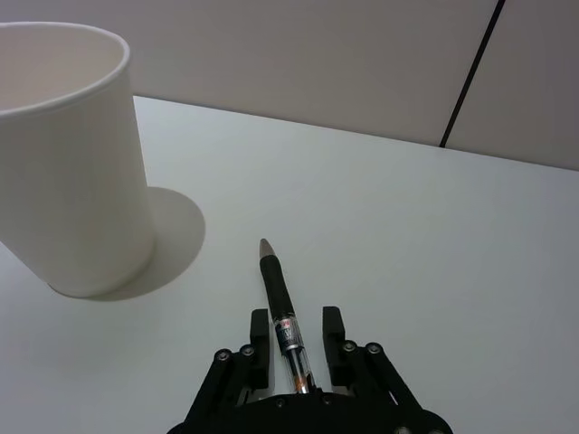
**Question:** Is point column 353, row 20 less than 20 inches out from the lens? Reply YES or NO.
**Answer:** YES

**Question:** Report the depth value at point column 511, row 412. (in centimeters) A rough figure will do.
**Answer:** 16

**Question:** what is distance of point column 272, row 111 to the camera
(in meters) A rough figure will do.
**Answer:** 0.33

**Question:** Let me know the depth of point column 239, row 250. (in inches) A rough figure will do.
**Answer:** 9

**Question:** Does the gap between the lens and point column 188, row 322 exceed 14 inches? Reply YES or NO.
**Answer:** NO

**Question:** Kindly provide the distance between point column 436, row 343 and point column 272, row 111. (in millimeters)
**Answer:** 235

